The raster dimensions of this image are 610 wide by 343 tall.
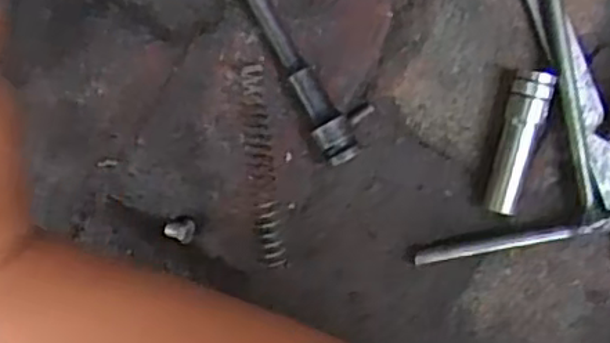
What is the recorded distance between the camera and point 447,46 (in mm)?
442

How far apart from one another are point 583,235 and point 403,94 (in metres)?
0.129

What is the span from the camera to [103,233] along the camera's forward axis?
45.2 centimetres

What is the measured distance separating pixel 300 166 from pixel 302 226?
0.117 ft

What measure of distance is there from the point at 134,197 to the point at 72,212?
38 mm

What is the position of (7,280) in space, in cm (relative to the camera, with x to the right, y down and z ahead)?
(-11.4, 4.2, 28.9)

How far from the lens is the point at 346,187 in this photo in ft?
1.486

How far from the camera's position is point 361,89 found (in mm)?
446

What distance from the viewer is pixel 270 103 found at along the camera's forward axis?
17.22 inches

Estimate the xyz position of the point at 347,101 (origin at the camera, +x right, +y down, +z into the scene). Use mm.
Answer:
(25, -40, 446)

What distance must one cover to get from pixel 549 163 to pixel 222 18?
0.669 feet

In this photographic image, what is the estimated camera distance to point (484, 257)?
0.447 meters

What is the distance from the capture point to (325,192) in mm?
454

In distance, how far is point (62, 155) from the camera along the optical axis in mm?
449

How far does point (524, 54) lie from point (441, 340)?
6.66 inches

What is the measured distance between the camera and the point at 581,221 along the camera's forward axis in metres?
0.432

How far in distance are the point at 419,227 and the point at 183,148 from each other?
0.476 feet

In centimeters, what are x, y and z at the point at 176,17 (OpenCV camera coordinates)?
(-7.6, -9.1, 45.1)
